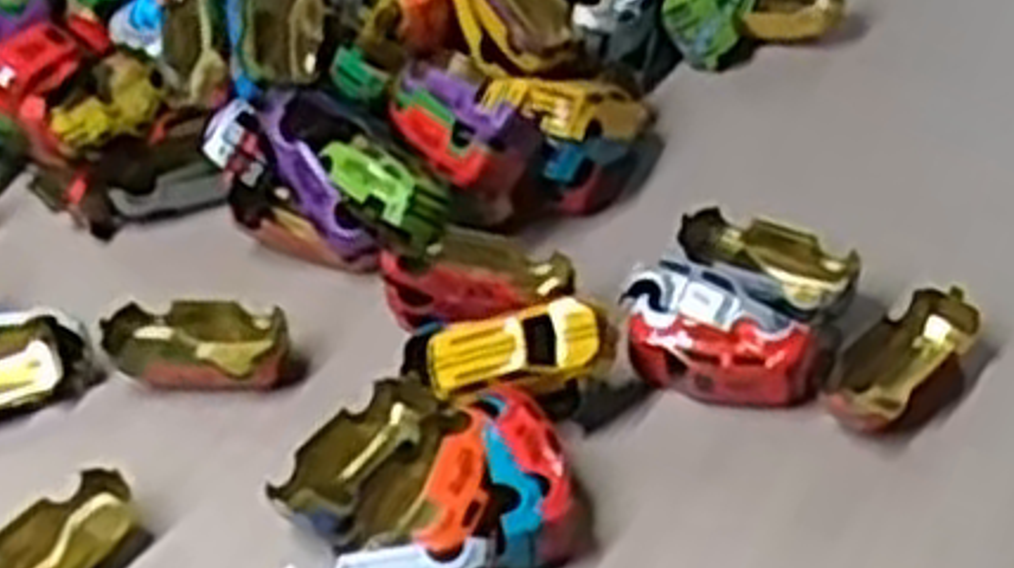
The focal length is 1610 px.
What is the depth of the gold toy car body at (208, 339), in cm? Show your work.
Opposite edges: (100, 345), (293, 345)
Physical size ≈ 6.9 cm
Apparent size = 293 - 100 = 193 px
Distance = focal length × physical size / apparent size = 1610 × 6.9 / 193 = 57.6 cm
